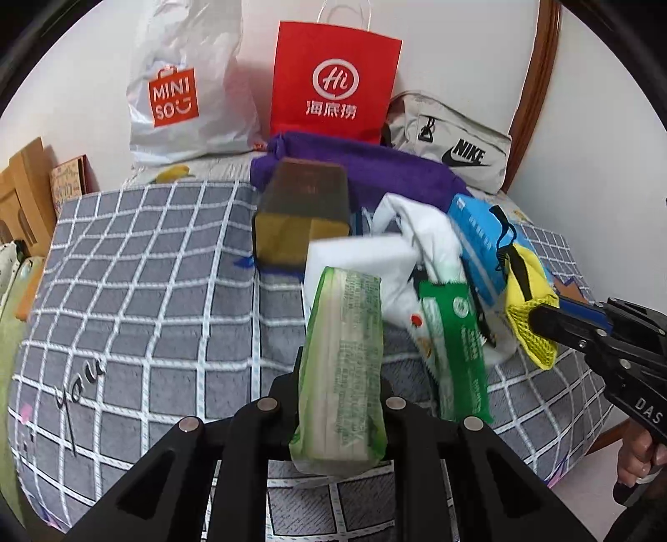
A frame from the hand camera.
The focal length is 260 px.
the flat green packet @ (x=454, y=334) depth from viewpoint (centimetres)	17.4
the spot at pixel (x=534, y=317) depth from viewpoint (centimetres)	11.4
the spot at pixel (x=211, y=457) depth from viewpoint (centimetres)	6.3
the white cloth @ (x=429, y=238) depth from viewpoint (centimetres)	21.8
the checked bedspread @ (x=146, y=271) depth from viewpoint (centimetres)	20.1
